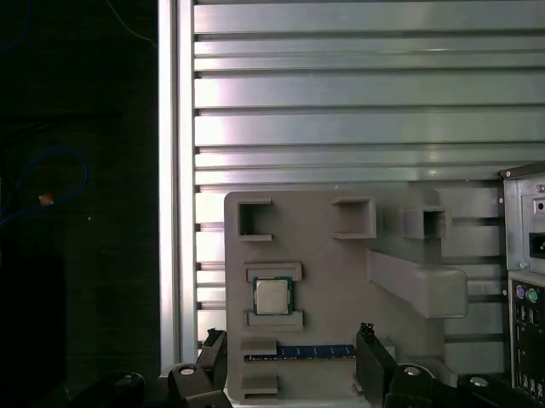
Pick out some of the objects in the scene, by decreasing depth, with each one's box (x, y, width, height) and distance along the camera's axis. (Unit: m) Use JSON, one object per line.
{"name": "blue cable", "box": [0, 147, 89, 80], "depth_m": 1.208}
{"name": "CPU processor chip", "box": [254, 277, 39, 37], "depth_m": 0.322}
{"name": "blue RAM stick", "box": [244, 344, 112, 18], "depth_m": 0.320}

